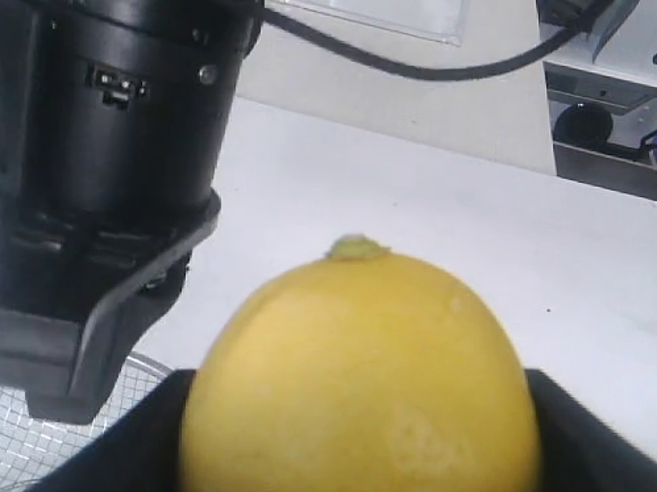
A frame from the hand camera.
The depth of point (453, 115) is 0.792 metres.
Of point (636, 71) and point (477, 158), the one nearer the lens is point (477, 158).
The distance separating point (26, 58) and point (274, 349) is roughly 0.126 metres.
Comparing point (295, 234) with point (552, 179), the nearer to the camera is point (295, 234).
